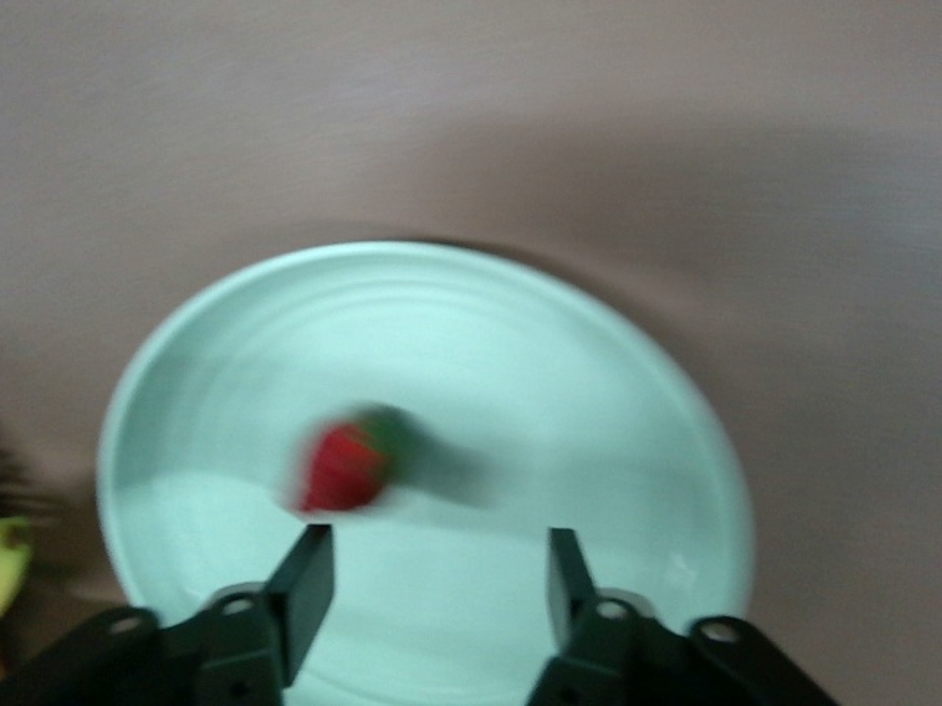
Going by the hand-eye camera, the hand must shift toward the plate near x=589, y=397 up.
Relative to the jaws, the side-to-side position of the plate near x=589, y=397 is 4.4 cm right.
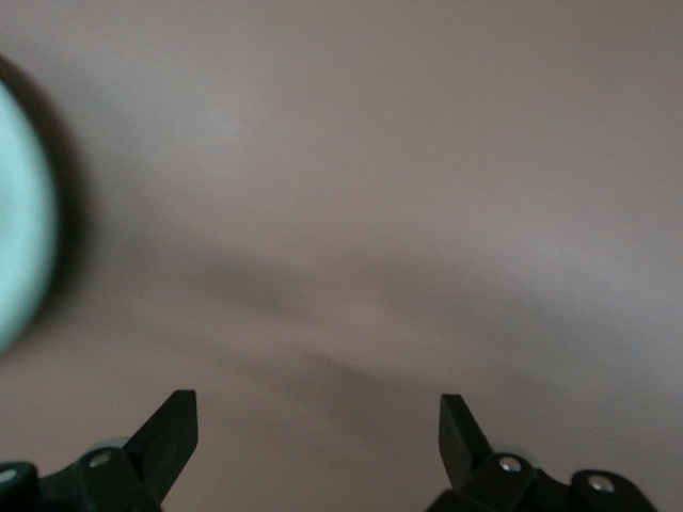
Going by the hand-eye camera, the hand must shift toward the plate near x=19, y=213 up.
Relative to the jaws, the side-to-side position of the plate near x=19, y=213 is 16.7 cm left.
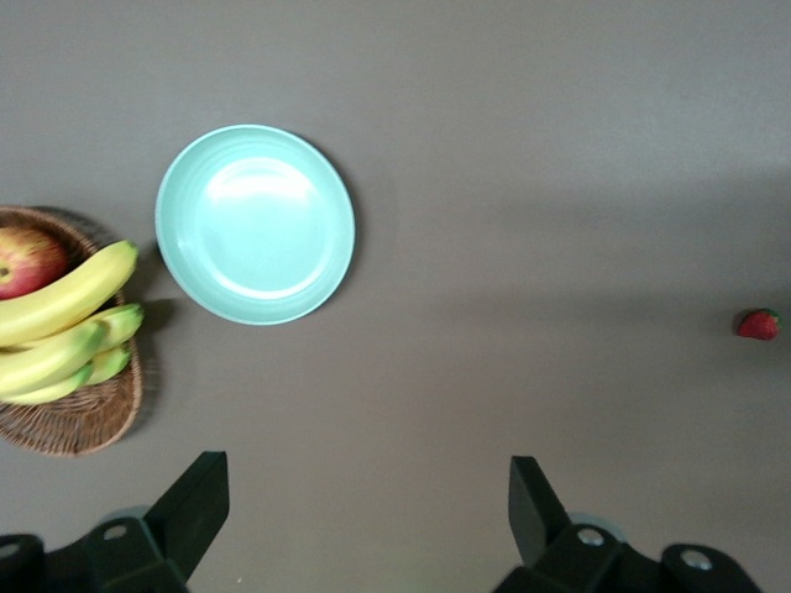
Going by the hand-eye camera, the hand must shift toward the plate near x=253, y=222 up.
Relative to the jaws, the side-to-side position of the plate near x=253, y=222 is 14.0 cm left.
